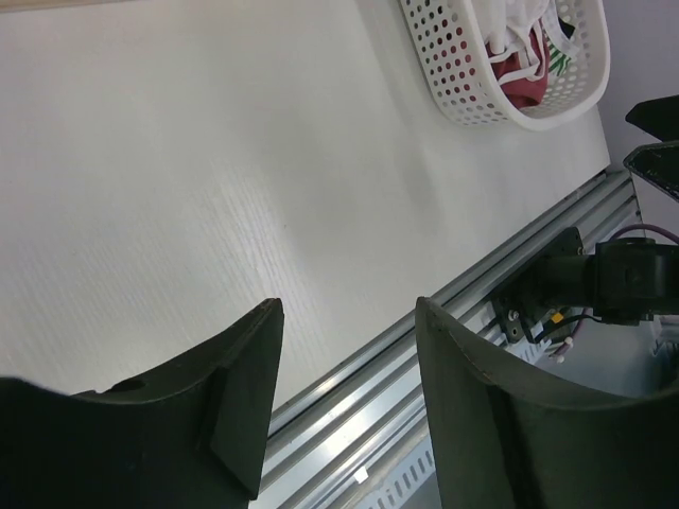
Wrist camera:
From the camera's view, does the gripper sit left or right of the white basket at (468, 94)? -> left
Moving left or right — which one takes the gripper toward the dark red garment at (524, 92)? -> right
